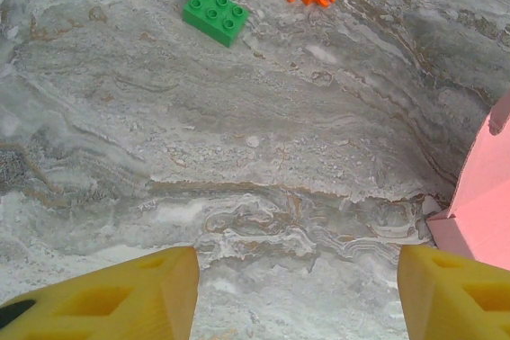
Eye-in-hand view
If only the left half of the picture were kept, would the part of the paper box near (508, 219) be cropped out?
yes
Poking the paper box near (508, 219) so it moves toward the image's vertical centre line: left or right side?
right
